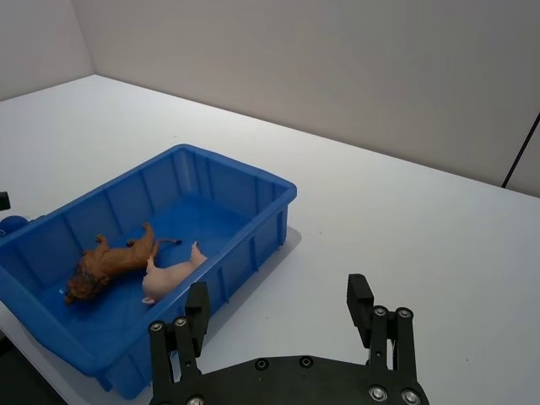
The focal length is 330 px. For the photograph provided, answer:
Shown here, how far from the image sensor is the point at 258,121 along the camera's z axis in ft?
2.046

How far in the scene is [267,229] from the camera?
32.8 cm

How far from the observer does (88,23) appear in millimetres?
784

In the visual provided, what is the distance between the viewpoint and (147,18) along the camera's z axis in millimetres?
661

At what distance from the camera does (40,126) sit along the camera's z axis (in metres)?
0.625

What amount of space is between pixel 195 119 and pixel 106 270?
38.6cm

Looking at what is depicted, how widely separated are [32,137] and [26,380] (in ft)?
1.581

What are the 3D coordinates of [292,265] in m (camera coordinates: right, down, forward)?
(0.025, 0.066, 0.351)

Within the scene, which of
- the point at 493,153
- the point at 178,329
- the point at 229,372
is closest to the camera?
the point at 229,372

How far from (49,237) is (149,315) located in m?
0.160

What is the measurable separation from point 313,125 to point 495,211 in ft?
0.990

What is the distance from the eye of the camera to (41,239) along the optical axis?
30.7 cm

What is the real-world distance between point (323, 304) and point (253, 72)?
43.3 centimetres

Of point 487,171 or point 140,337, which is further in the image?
point 487,171

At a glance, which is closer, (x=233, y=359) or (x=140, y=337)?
(x=140, y=337)

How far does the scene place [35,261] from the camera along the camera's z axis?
30.7cm

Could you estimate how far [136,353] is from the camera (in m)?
0.225

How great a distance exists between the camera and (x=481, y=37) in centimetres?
37.0

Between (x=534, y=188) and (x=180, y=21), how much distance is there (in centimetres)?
62.6

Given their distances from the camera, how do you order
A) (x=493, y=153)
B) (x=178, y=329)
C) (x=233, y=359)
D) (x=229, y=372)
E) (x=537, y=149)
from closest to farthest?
(x=229, y=372), (x=178, y=329), (x=233, y=359), (x=537, y=149), (x=493, y=153)

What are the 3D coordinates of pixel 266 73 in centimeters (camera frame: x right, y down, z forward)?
(-0.4, -22.3, 57.3)

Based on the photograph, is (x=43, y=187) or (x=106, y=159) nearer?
(x=43, y=187)

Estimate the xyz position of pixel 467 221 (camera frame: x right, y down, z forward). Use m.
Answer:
(0.236, 0.022, 0.390)
